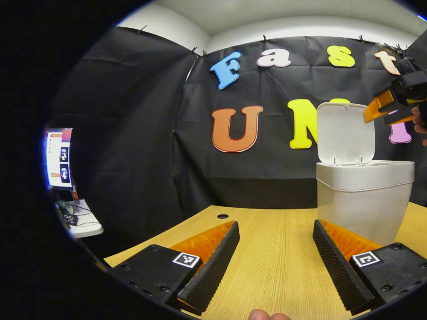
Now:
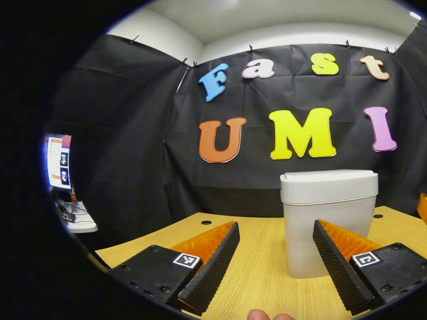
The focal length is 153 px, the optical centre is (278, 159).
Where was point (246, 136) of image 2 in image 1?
[264, 124]
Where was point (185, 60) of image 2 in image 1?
[194, 50]
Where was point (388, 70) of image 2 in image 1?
[402, 66]
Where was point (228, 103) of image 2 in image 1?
[243, 91]
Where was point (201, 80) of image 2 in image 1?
[212, 68]
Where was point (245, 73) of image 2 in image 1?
[260, 61]
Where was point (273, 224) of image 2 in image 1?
[293, 215]
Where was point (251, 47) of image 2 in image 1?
[264, 37]
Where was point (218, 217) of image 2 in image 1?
[234, 210]
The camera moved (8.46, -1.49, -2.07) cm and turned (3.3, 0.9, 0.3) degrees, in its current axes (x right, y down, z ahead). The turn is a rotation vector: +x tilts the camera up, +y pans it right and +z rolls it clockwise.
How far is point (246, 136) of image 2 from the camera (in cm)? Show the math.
Same point in image 1: (264, 124)
Lens distortion: too large to triangulate
Depth ≈ 78.6 cm
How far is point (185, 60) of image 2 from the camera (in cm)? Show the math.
Same point in image 1: (194, 50)
Lens distortion: too large to triangulate
Depth ≈ 81.1 cm
